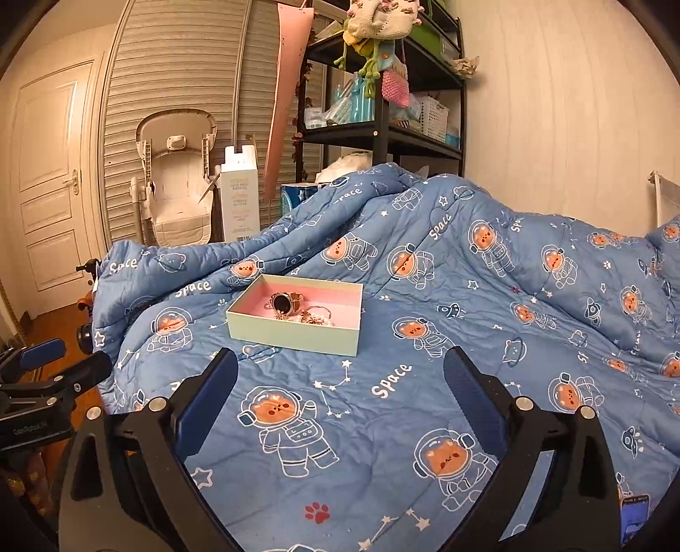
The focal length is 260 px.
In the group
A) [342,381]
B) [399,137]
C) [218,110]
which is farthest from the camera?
[218,110]

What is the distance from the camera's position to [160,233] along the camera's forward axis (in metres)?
1.091

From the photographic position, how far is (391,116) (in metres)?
0.808

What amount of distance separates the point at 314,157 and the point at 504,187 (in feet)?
4.851

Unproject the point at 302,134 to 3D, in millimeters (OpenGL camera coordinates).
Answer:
(-164, 625, -1049)

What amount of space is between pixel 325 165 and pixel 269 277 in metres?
1.882

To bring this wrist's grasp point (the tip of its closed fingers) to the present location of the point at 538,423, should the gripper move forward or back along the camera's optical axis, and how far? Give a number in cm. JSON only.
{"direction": "back", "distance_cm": 7.9}

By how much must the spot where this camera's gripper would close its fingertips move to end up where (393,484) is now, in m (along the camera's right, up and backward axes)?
(0.049, -0.161, -0.052)

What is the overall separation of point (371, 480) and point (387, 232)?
0.453m

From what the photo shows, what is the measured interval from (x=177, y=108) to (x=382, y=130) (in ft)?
4.097

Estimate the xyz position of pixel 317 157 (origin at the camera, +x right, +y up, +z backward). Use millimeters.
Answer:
(-185, 972, -2031)

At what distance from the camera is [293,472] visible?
0.616 ft

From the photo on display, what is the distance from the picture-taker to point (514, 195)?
1.129 metres

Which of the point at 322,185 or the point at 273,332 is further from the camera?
the point at 322,185

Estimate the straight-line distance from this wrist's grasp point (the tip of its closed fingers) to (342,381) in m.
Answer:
0.215

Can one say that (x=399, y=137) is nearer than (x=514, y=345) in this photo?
No

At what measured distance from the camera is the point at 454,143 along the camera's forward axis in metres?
1.221

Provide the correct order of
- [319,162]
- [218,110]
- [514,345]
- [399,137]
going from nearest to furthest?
[514,345] → [399,137] → [218,110] → [319,162]

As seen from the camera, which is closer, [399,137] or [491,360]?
[491,360]

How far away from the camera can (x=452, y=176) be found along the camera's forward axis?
576 mm

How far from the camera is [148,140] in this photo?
0.985m

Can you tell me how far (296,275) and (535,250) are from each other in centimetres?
54.8

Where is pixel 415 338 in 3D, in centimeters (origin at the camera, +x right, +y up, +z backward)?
(12.4, -10.5, -40.5)

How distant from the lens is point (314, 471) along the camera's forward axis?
19.2cm

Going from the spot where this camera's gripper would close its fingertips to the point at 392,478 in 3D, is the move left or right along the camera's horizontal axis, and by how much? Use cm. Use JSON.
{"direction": "right", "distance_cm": 5.0}

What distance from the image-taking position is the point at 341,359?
358 millimetres

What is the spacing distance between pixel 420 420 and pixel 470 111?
157.6 centimetres
